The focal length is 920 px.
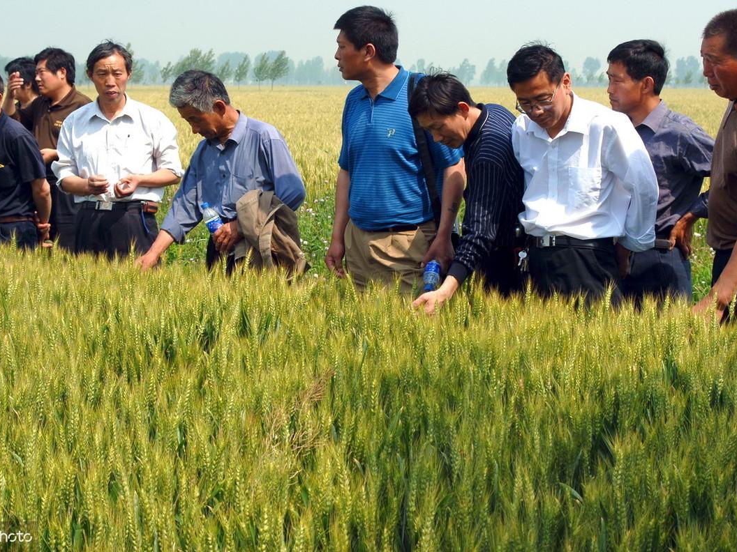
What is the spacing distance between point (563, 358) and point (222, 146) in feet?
8.26

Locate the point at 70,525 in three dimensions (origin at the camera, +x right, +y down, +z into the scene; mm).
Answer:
(-643, 541, 1998)

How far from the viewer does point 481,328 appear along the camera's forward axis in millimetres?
3166

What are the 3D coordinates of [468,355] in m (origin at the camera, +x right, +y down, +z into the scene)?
(0.31, 0.25, 2.89)

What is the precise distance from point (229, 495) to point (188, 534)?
0.60 feet

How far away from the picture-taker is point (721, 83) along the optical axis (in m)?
3.40

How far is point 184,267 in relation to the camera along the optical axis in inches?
204

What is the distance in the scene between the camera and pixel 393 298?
356cm

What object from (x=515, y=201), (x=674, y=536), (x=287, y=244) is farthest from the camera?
(x=287, y=244)

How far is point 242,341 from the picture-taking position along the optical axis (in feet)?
10.6

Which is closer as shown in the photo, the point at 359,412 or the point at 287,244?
the point at 359,412

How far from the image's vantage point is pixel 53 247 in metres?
5.07

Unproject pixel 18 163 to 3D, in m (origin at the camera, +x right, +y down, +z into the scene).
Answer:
(-2.16, -0.70, 5.71)

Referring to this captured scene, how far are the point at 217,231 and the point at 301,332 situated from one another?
1.53 meters

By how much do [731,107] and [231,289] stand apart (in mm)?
2130

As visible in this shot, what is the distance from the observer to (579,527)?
187cm

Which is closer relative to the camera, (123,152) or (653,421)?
(653,421)

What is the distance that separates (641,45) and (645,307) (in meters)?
1.48

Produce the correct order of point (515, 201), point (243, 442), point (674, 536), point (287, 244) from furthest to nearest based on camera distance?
point (287, 244) > point (515, 201) > point (243, 442) > point (674, 536)

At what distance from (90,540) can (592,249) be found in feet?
7.62

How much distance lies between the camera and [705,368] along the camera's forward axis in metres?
2.68

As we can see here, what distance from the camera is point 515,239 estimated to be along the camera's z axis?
12.9ft

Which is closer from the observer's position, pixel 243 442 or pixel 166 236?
pixel 243 442
